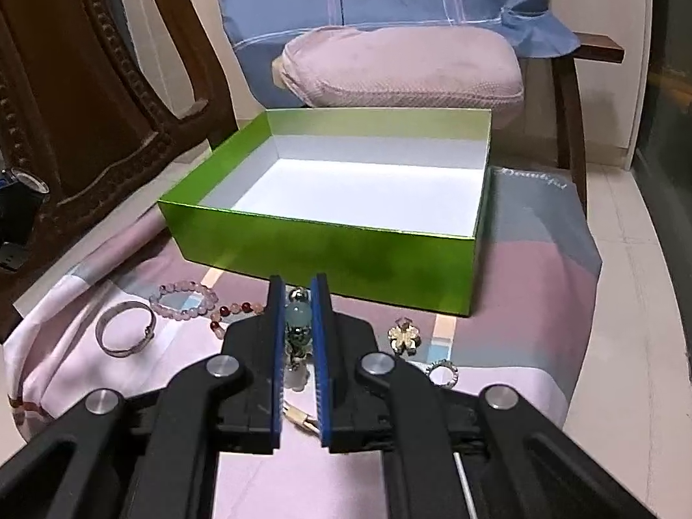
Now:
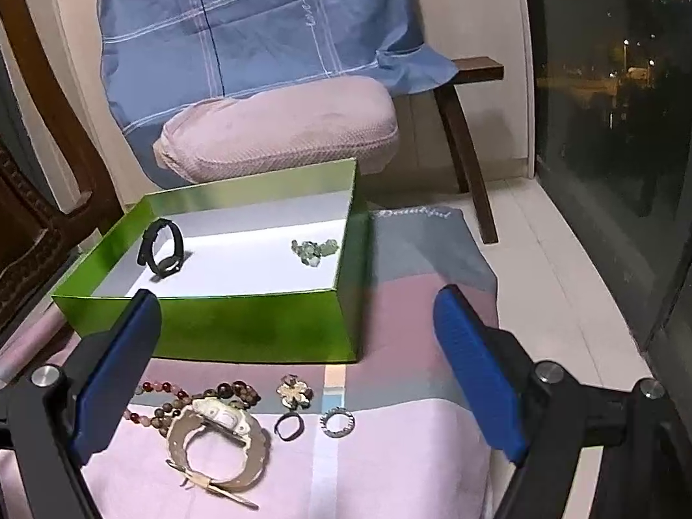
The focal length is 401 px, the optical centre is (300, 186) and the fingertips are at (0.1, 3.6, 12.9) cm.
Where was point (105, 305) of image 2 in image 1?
[210, 216]
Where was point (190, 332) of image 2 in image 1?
[300, 256]
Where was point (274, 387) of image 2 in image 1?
[383, 328]
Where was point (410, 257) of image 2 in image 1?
[528, 221]
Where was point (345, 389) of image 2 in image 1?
[453, 342]
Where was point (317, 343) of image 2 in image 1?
[431, 290]
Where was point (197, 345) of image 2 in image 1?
[305, 270]
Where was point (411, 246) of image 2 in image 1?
[530, 211]
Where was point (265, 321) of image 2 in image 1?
[382, 258]
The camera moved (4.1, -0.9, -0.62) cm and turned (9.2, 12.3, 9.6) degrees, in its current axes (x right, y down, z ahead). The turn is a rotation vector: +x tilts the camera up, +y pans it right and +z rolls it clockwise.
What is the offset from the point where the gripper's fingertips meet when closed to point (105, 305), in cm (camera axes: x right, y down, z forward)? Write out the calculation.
In image 1: (210, 216)
Lens distortion: too large to triangulate
Estimated depth ≈ 30.0 cm
Right of the camera ≈ -16.6 cm
Down from the camera ≈ 10.1 cm
From the fingertips = (right, down, depth) − fingertips = (-16.6, 10.1, 30.0) − (0.1, 3.6, 12.9) = (-16.7, 6.5, 17.1) cm
Between the fingers? no
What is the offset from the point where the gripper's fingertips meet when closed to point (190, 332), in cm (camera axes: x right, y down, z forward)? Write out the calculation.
In image 1: (300, 256)
Lens distortion: too large to triangulate
Estimated depth ≈ 28.9 cm
Right of the camera ≈ -8.5 cm
Down from the camera ≈ 11.3 cm
From the fingertips = (right, down, depth) − fingertips = (-8.5, 11.3, 28.9) − (0.1, 3.6, 12.9) = (-8.6, 7.7, 16.0) cm
Between the fingers? no
